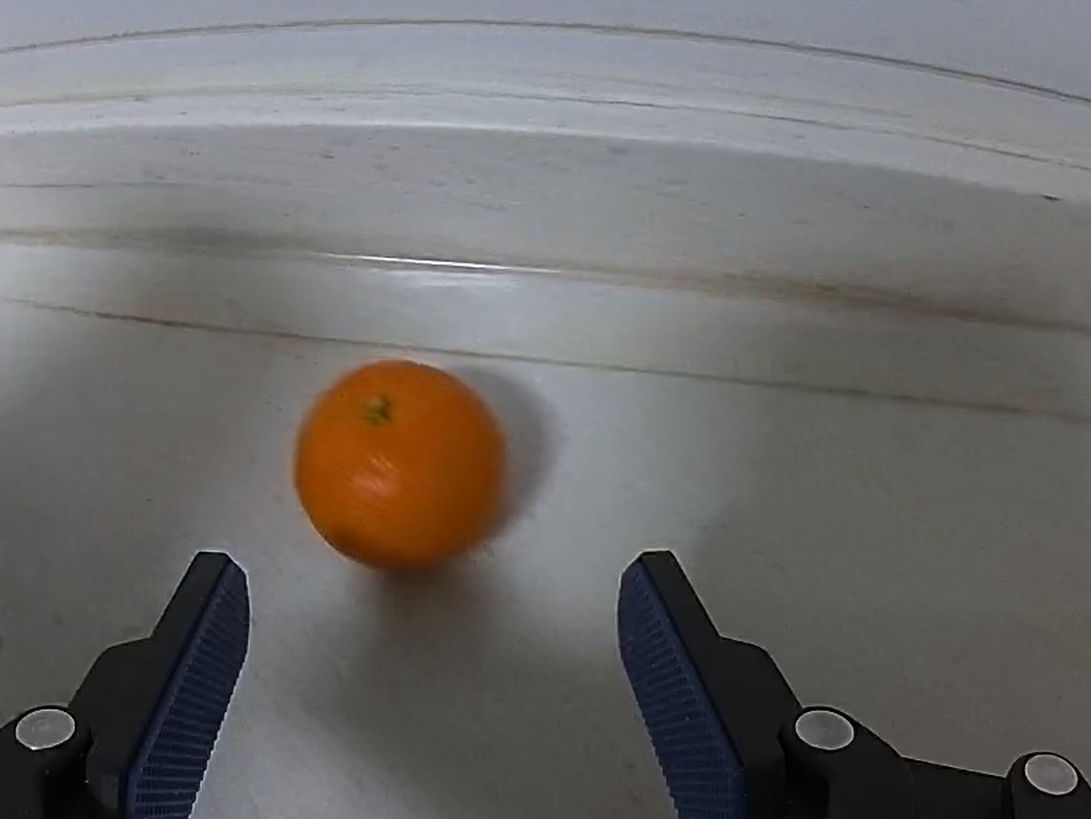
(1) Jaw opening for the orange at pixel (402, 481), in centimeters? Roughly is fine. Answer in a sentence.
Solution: The estimated width of the orange at pixel (402, 481) is 4 centimeters.
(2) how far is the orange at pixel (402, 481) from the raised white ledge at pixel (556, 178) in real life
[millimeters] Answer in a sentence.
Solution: The distance from the raised white ledge at pixel (556, 178) to the orange at pixel (402, 481) is 84 millimeters.
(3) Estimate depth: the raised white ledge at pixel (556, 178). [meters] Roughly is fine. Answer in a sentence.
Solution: Along the camera's viewing axis, the raised white ledge at pixel (556, 178) is 0.19 meters out.
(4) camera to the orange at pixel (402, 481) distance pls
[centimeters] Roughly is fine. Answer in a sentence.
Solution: The camera sees the orange at pixel (402, 481) at a depth of 15 centimeters.
